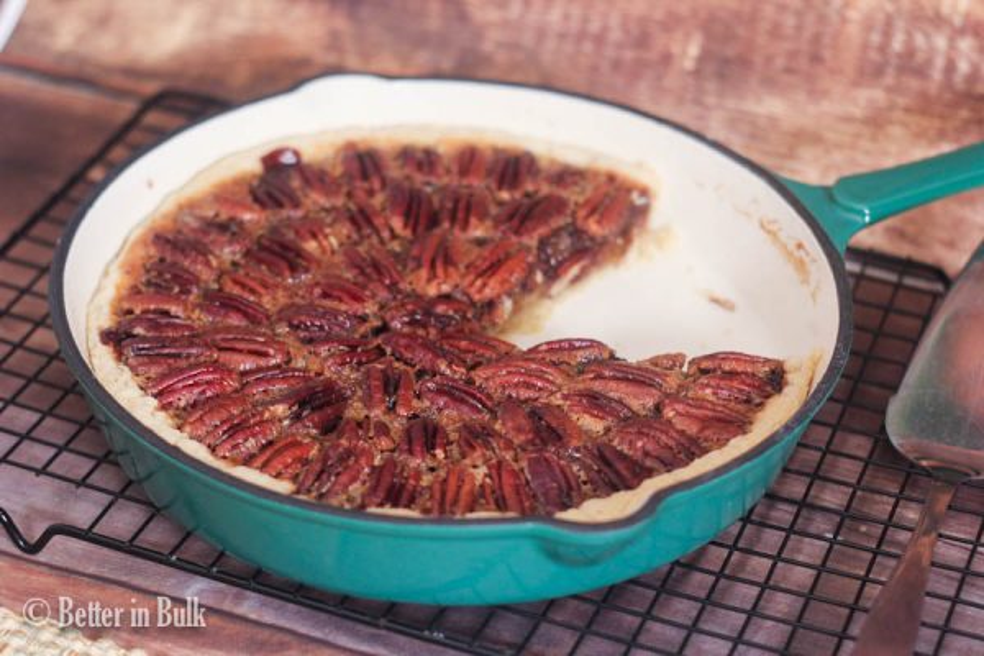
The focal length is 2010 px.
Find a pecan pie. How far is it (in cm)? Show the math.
Pixel: (409, 333)
Edge pixels: (104, 284), (783, 392)
Size in pixels = sqrt((783 - 104)^2 + (392 - 284)^2) = 688 px
Real size ≈ 23.3 cm
Distance = focal length * real size / size in pixels = 2010 * 23.3 / 688 = 68.1 cm
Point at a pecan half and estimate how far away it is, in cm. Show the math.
Pixel: (655, 443)
Edge pixels: (610, 432), (701, 455)
Size in pixels = sqrt((701 - 610)^2 + (455 - 432)^2) = 94 px
Real size ≈ 3.0 cm
Distance = focal length * real size / size in pixels = 2010 * 3.0 / 94 = 64.1 cm
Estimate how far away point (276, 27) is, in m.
0.889
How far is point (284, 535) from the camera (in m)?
0.595
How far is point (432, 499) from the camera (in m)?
0.609
